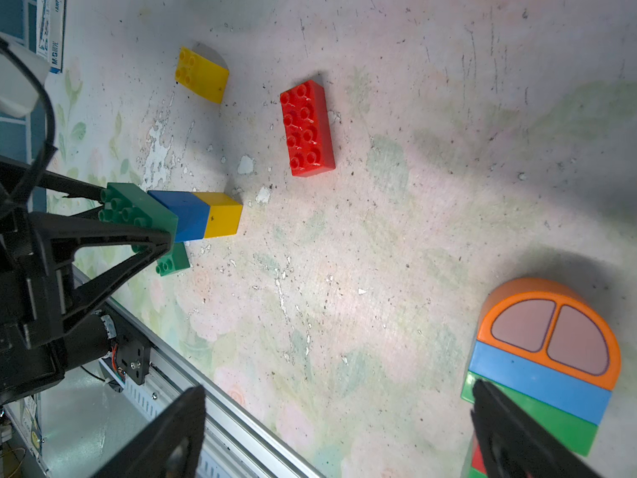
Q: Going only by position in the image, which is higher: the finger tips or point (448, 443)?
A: the finger tips
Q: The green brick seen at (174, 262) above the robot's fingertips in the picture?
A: yes
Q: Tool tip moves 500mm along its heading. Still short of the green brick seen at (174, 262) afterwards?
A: no
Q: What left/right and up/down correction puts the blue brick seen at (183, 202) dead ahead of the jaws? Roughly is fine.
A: 129mm left and 0mm up
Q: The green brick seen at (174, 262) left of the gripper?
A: yes
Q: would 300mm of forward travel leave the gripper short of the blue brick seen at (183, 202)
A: no
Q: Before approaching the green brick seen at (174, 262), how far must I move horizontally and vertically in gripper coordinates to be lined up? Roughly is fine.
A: 185mm left and 89mm down
